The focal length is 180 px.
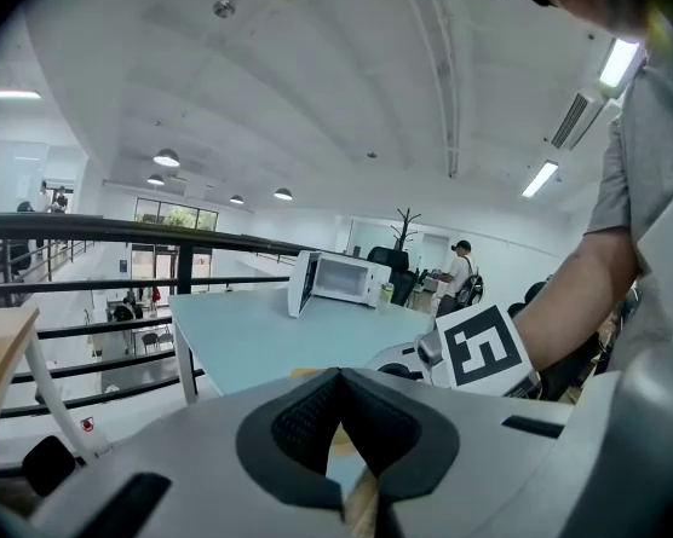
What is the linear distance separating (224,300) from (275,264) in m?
6.35

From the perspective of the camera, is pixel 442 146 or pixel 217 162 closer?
pixel 442 146

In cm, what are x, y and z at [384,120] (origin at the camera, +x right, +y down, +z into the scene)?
(88.4, -280.4, 286.1)

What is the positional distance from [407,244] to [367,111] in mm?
3418

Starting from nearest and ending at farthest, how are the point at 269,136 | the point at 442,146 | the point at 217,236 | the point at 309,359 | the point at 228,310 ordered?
the point at 309,359 → the point at 228,310 → the point at 217,236 → the point at 442,146 → the point at 269,136

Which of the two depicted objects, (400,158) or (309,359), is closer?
(309,359)

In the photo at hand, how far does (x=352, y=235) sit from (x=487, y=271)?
12.469ft

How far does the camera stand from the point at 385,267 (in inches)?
39.80

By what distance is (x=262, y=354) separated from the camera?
0.41m

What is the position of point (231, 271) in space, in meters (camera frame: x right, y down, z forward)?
(-4.717, 0.071, 7.595)

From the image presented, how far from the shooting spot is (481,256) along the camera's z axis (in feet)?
11.76

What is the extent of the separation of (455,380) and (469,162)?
470.6 cm

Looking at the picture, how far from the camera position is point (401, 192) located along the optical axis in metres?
4.54

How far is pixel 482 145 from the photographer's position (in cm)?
245.5

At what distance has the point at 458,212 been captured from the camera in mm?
3821

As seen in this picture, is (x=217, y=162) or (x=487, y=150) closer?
(x=487, y=150)

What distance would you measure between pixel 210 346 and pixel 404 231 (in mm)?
2234

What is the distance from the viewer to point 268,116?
3170mm

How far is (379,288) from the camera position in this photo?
0.97m

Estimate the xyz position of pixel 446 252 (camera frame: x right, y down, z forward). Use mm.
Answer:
(2881, -472, 4398)

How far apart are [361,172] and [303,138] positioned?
1915 millimetres

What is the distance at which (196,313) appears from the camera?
51.0 cm

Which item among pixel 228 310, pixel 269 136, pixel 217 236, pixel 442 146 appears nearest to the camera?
pixel 228 310
